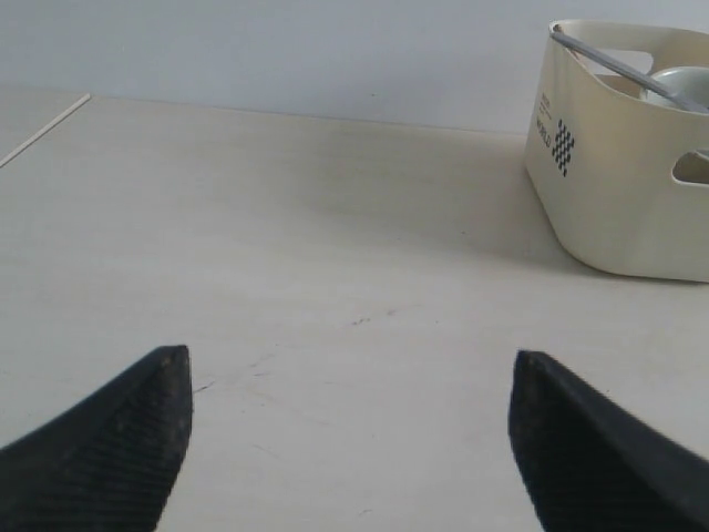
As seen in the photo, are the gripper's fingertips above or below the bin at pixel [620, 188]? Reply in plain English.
The gripper's fingertips appear below the bin at pixel [620, 188] in the photo.

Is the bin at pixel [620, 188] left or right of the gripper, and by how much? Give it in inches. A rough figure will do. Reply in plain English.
The lateral move that lines the hand up with the bin at pixel [620, 188] is 7 in right.

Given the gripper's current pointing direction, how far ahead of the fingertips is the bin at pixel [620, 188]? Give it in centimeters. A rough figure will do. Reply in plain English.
The approach-axis offset between the TCP and the bin at pixel [620, 188] is 28 cm.

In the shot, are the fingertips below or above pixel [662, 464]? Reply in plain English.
The fingertips appear above pixel [662, 464] in the shot.

